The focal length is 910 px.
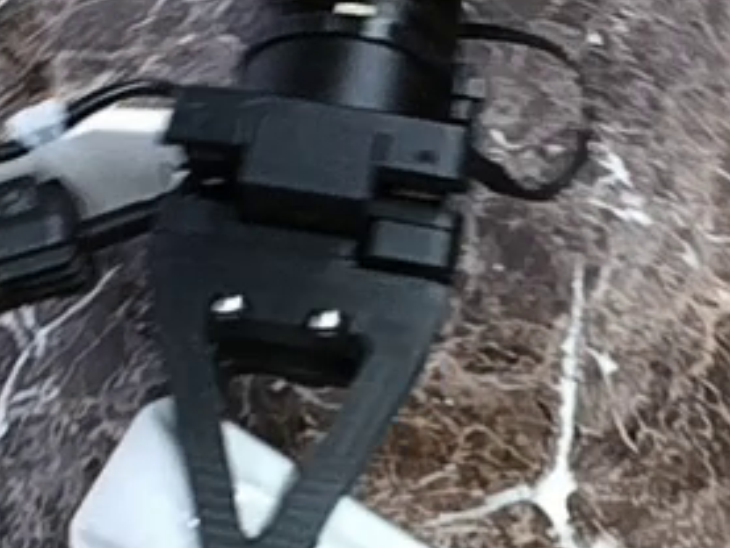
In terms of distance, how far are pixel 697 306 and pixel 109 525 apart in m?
0.250

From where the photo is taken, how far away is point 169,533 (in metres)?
0.196

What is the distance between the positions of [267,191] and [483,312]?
7.34 inches

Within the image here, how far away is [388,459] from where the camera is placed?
317 mm

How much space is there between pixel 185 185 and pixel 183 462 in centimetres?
6.3

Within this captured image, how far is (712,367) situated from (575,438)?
0.065 m

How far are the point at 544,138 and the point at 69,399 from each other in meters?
0.240

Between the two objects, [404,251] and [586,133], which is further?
[586,133]

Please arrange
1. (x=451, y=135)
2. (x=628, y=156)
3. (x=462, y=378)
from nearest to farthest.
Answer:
(x=451, y=135) → (x=462, y=378) → (x=628, y=156)

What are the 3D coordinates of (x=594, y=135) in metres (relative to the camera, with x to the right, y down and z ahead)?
(0.107, -0.066, 0.414)

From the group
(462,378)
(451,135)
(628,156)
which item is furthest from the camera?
(628,156)

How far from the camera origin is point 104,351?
1.165 feet

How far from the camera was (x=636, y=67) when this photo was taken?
1.464 feet

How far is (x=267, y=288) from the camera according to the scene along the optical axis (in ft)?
0.632

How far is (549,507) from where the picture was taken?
0.301 meters

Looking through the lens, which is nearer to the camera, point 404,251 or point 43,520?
point 404,251

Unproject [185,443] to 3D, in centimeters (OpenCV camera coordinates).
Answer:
(-3.9, 3.7, 19.3)

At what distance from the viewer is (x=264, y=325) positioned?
19.3cm

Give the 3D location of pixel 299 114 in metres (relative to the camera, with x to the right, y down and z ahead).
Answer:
(-0.013, -0.033, 0.184)

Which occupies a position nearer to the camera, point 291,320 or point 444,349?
point 291,320

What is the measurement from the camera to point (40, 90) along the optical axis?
1.533 feet

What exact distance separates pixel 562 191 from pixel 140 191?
0.223 m

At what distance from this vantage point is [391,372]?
0.621 feet
